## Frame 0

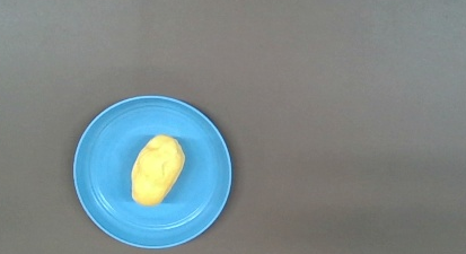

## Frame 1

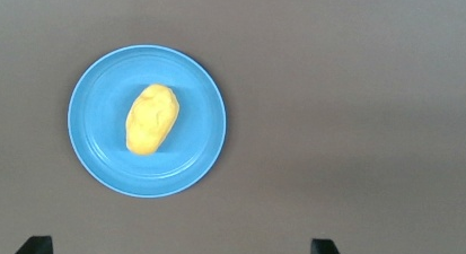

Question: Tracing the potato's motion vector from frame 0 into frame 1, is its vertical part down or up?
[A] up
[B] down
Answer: [A] up

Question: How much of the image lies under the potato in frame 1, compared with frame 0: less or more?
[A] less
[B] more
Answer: [B] more

